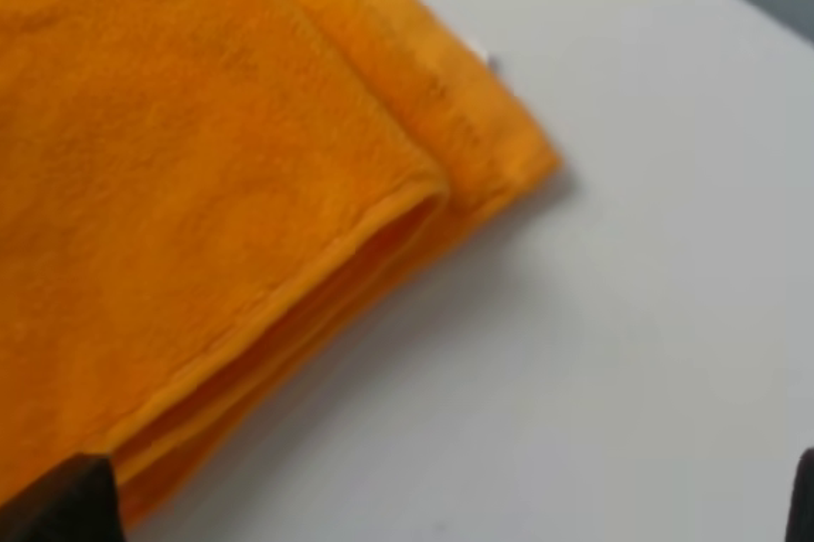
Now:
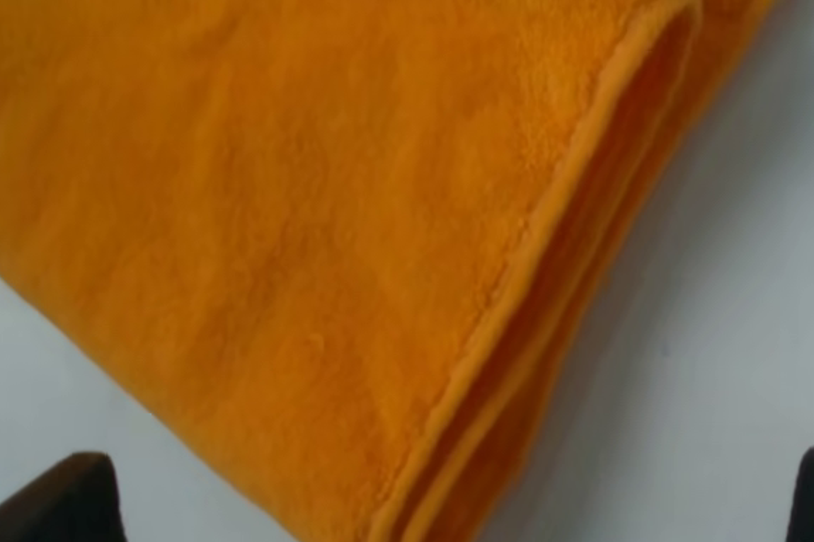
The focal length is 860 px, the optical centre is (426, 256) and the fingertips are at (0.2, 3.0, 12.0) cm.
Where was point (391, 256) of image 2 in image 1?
[129, 280]
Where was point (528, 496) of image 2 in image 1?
[162, 532]
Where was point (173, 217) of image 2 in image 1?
out of view
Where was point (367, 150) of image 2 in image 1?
[137, 183]
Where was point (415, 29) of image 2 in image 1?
[226, 109]
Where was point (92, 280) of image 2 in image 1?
out of view
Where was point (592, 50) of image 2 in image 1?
[366, 191]
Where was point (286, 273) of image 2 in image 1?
[5, 257]
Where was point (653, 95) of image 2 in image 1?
[393, 243]
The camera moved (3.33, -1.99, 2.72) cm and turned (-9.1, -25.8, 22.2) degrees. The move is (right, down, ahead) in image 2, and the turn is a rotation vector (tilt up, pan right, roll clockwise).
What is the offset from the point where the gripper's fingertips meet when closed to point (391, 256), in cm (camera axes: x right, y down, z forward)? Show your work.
In image 1: (129, 280)
Lens distortion: small
With the camera's turn undone = (129, 280) rotated by (9.1, 25.8, -22.2) degrees = (522, 178)
Disparity in x = 522 - 391 = 131 px
Pixels from centre = 522 - 426 = 96 px
Depth = (focal length * move right - pixels from centre * move ahead) / disparity = (860 * 3.33 - 96 * 2.72) / 131 = (2863.8 - 261.12) / 131 = 2602.68 / 131 = 19.9 cm
Right of the camera = (x - centre x) * depth / focal length = (391 - 426) * 19.9 / 860 = -0.8 cm
Down from the camera = (y - centre y) * depth / focal length = (256 - 256) * 19.9 / 860 = 0.0 cm
Offset = (right, down, depth) - fingertips = (-0.8, 0.0, 19.9) - (0.2, 3.0, 12.0) = (-1.0, -3.0, 7.9) cm
Between the fingers? no
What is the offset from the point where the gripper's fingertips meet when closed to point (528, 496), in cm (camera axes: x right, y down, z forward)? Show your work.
In image 1: (162, 532)
Lens distortion: small
With the camera's turn undone = (162, 532) rotated by (9.1, 25.8, -22.2) degrees = (644, 388)
Disparity in x = 644 - 528 = 116 px
Pixels from centre = 644 - 426 = 218 px
Depth = (focal length * move right - pixels from centre * move ahead) / disparity = (860 * 3.33 - 218 * 2.72) / 116 = (2863.8 - 592.96) / 116 = 2270.84 / 116 = 19.6 cm
Right of the camera = (x - centre x) * depth / focal length = (528 - 426) * 19.6 / 860 = 2.3 cm
Down from the camera = (y - centre y) * depth / focal length = (496 - 256) * 19.6 / 860 = 5.5 cm
Offset = (right, down, depth) - fingertips = (2.3, 5.5, 19.6) - (0.2, 3.0, 12.0) = (2.1, 2.5, 7.6) cm
Between the fingers? no
